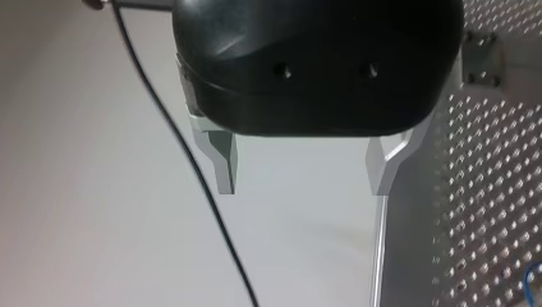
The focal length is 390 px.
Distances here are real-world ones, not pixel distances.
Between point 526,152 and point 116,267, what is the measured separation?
0.460 metres

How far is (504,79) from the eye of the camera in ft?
1.613

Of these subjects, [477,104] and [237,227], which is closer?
[237,227]

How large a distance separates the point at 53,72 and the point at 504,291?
24.75 inches

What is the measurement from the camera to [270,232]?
0.407 metres

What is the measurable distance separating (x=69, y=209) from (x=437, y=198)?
1.334ft

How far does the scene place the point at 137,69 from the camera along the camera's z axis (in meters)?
0.558

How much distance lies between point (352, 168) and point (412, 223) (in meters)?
0.088

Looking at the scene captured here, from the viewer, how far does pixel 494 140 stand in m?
0.446

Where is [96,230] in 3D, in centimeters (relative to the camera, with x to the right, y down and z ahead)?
(-19.5, 7.1, 42.6)

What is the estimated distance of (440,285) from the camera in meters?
0.363

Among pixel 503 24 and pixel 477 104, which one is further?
pixel 503 24

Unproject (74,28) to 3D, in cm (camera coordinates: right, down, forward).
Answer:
(-32.0, -21.8, 62.2)

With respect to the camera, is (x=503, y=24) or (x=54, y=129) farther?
(x=503, y=24)

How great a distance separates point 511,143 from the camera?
17.41 inches

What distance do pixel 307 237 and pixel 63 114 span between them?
1.212 ft

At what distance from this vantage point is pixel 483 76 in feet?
1.612

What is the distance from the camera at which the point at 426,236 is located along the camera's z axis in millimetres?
390

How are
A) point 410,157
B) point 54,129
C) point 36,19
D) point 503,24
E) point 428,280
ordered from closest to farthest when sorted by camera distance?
1. point 428,280
2. point 410,157
3. point 54,129
4. point 503,24
5. point 36,19

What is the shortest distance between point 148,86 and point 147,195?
17.9 centimetres

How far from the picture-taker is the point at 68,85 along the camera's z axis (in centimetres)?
55.4

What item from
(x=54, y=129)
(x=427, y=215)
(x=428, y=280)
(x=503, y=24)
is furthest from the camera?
(x=503, y=24)

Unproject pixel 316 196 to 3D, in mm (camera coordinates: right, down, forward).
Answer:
(45, 34, 425)
